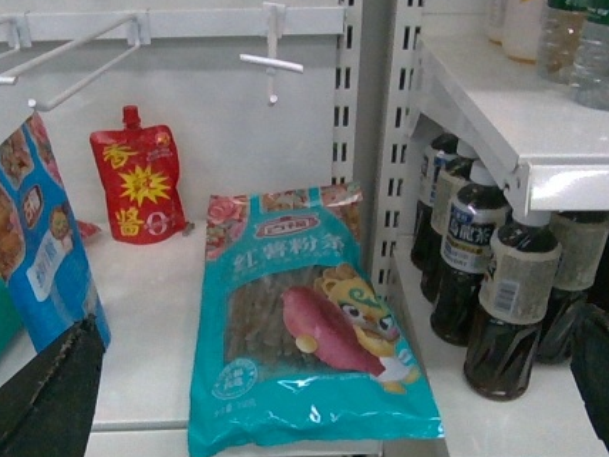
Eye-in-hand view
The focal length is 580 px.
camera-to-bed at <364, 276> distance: not in view
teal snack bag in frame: yep
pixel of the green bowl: not visible
